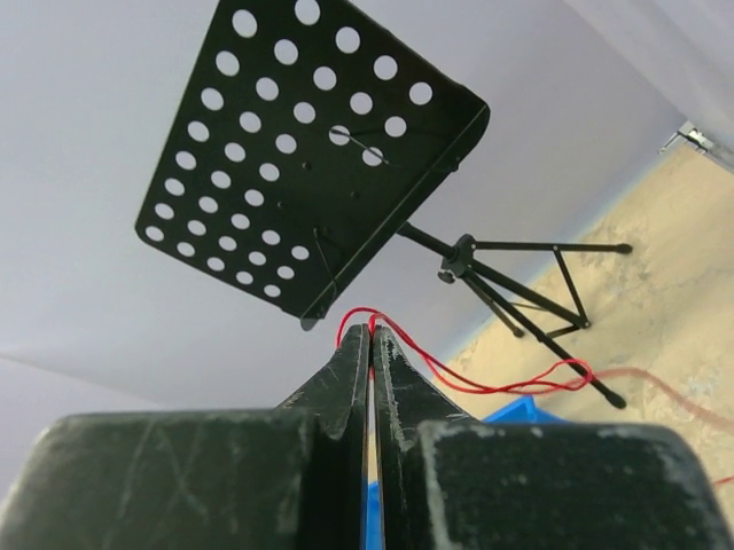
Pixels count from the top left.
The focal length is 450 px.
[request] Does the spot at pixel (x=446, y=131) lie beyond 20 centimeters of the camera?
A. No B. Yes
[reply] B
[request] How far is the music stand at (x=310, y=149) away from the spot at pixel (x=192, y=281)?
A. 17.1 centimeters B. 53.8 centimeters C. 95.4 centimeters D. 30.4 centimeters
[reply] B
[request] What is the depth value of the spot at pixel (x=668, y=225)?
A. 70.9 centimeters B. 49.0 centimeters C. 33.9 centimeters D. 102.6 centimeters
[reply] A
